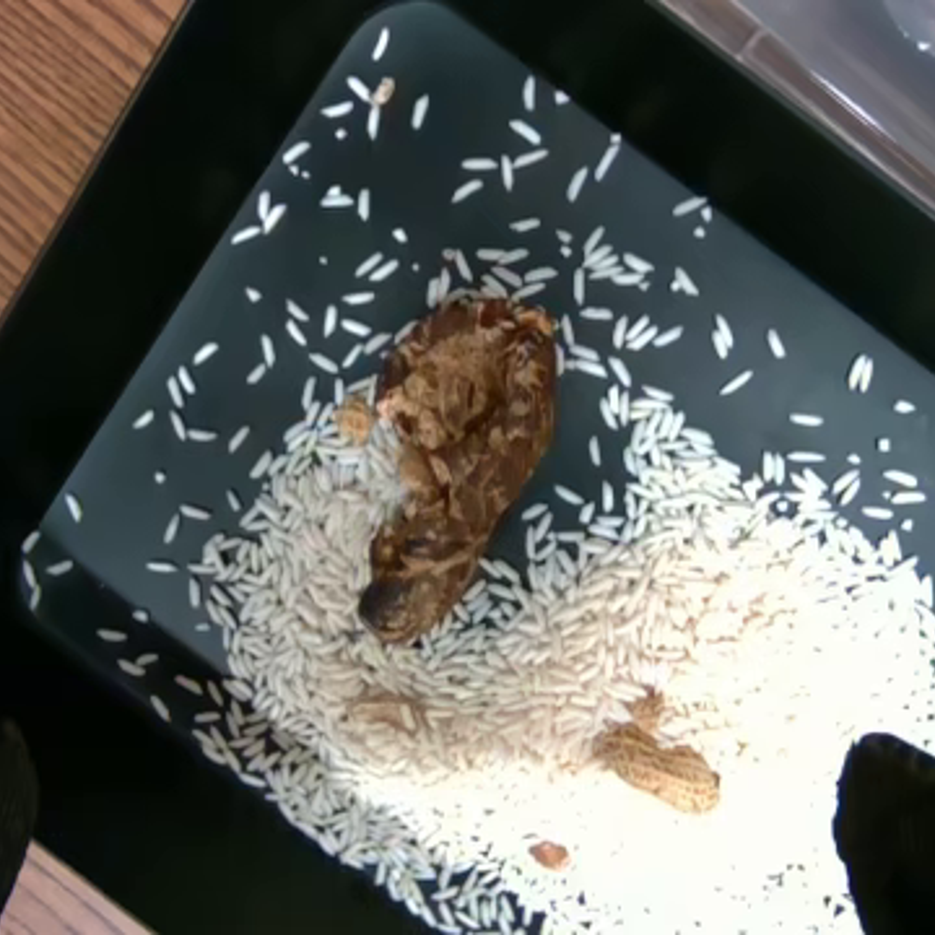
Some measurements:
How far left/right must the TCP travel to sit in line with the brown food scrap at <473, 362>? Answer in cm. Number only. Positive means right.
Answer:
0.7
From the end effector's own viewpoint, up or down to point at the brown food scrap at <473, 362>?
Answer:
up
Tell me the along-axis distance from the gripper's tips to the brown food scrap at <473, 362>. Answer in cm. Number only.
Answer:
7.8
